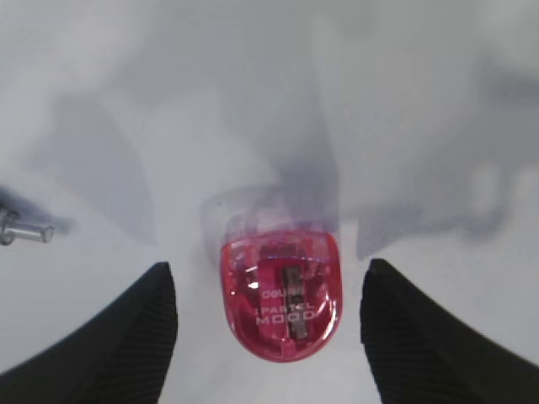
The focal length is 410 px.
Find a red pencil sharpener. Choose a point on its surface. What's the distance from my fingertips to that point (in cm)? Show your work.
Where the fingertips would meet: pixel (267, 272), depth ~ 12.1 cm
Red pencil sharpener: pixel (280, 273), depth ~ 12.3 cm
Ahead = object depth - fingertip depth = 12.3 - 12.1 = 0.2 cm
Right of the fingertips ~ 0.4 cm
Down from the fingertips ~ 0.1 cm
Distance = sqrt(ahead**2 + right**2 + down**2) = sqrt(0.2**2 + 0.4**2 + 0.1**2) = 0.5 cm
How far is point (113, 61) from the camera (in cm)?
11.7
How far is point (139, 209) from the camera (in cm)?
13.1
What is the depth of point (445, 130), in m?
0.126
